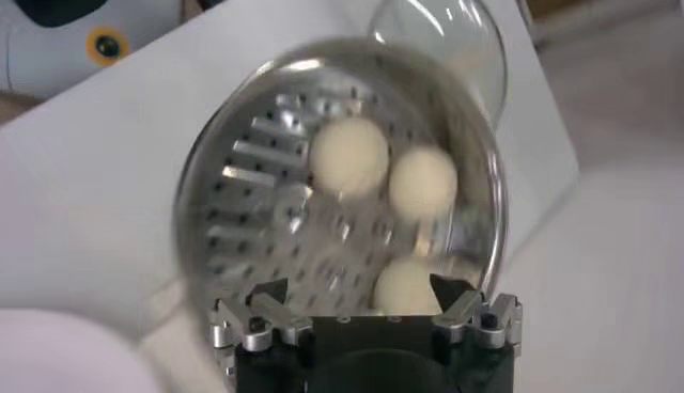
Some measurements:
What's the z-distance of the spot at 372,310 from the camera? No need to be exact.
=> 37 cm
how far the spot at 86,311 from the spot at 155,330
No need to be exact.
=> 22 cm
Say the depth of the spot at 513,230. No need to be exact.
=> 67 cm
